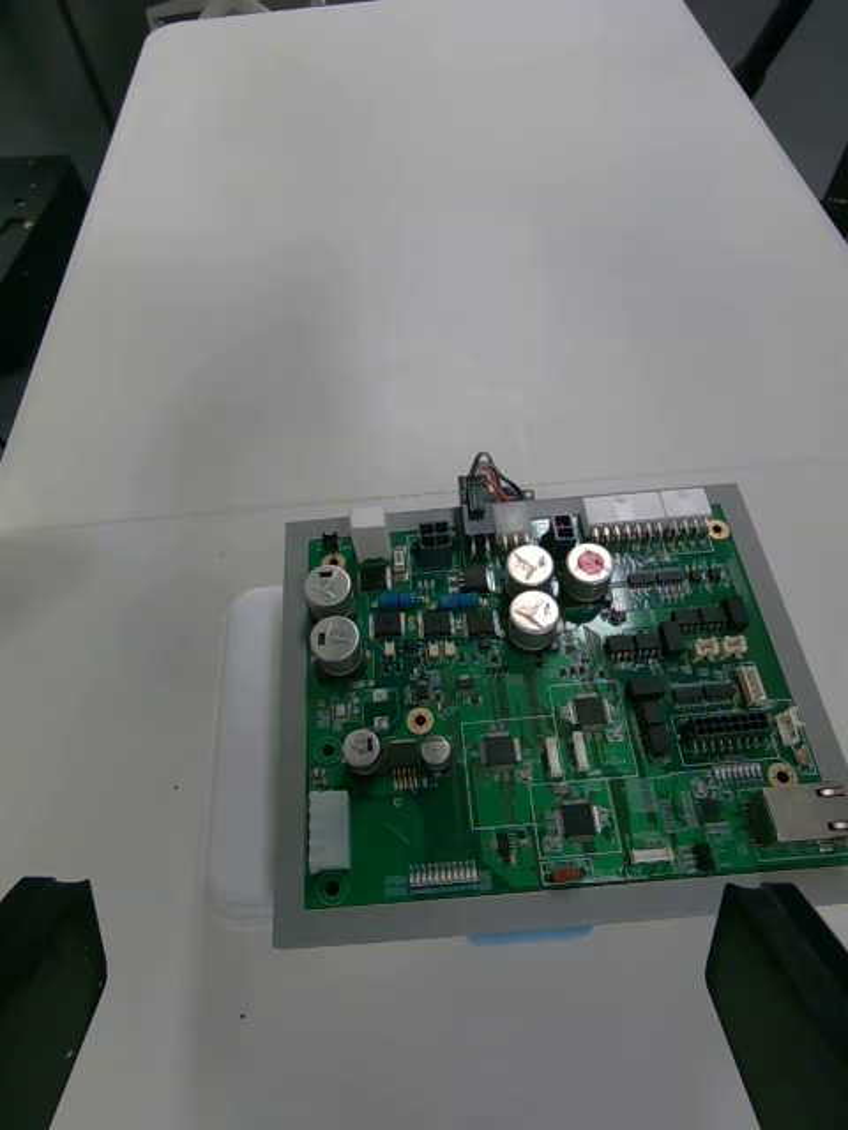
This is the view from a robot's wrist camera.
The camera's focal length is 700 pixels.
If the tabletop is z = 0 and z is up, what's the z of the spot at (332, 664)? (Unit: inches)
6 in
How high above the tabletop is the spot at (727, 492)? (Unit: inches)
6 in
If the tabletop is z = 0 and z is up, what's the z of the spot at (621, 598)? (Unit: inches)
6 in
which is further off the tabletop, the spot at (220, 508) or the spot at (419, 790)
the spot at (419, 790)
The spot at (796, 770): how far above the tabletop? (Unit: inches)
6 in
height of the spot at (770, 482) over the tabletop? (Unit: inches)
0 in
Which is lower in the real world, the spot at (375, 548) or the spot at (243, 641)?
the spot at (243, 641)
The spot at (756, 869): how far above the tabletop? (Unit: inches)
6 in
